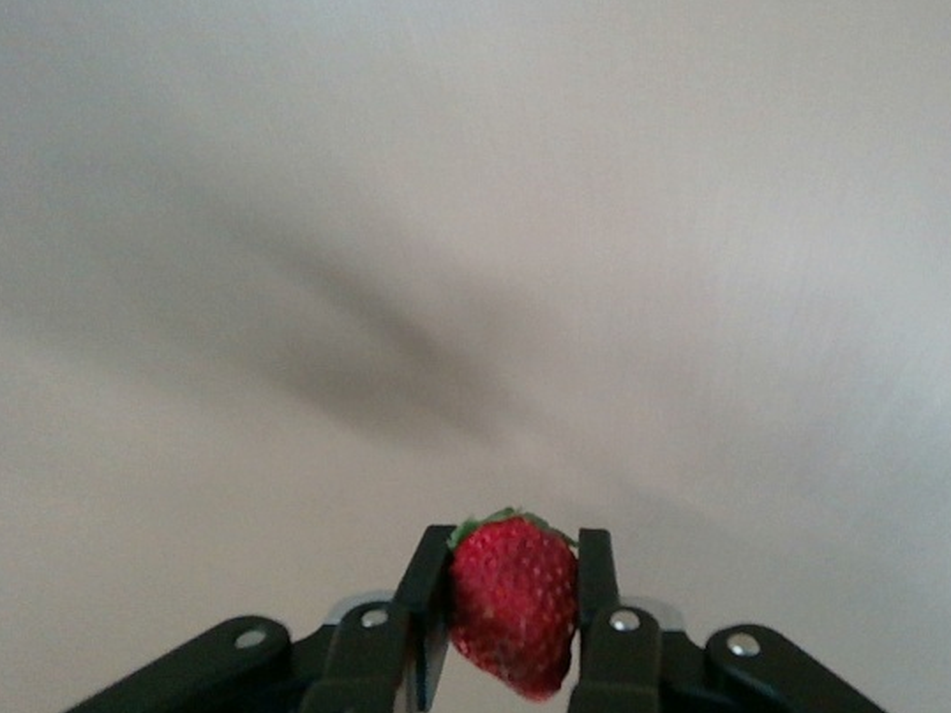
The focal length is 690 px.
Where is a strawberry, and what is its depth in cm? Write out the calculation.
Pixel: (512, 570)
Edges: (511, 686), (514, 508)
Size in the image = sqrt((514 - 511)**2 + (686 - 508)**2) = 178 px
Actual size ~ 3.5 cm
Depth = focal length * actual size / size in the image = 690 * 3.5 / 178 = 13.6 cm
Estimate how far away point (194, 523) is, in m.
0.231
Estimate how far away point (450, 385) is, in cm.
21.9
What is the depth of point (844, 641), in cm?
24.6
